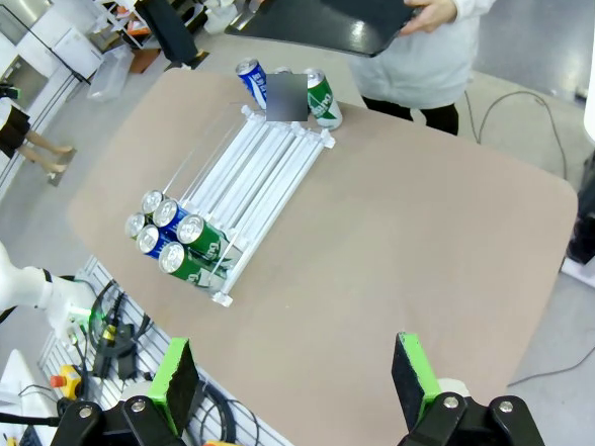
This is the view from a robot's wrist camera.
**From the camera, how far is point 63,19 (mm)?**
Judging by eye, point 63,19 is 2900mm from the camera.

**Please determine whether point 514,98 is closer to the camera than point 525,260. Answer yes or no.**
No

**dist point 50,372 to point 411,71 (mm)?**
Between point 50,372 and point 411,71, the distance is 1246mm.

**From the camera's point of view, is point 50,372 or point 478,109 farther away?**
Of the two, point 478,109 and point 50,372, the farther is point 478,109.

**Where along the depth axis is point 159,236, counting from the camera (mm)?**
From where the picture was taken, point 159,236 is about 574mm away.

**What is the depth value of point 411,71 (mm)?**
The distance between the lens and point 411,71 is 749mm.

**How far is point 159,236 away from point 478,109 (mm)?**
Point 159,236 and point 478,109 are 1575mm apart.

**How far from point 525,260 is point 63,19 (mm)?**
As the crow flies, point 63,19 to point 525,260 is 4308mm.

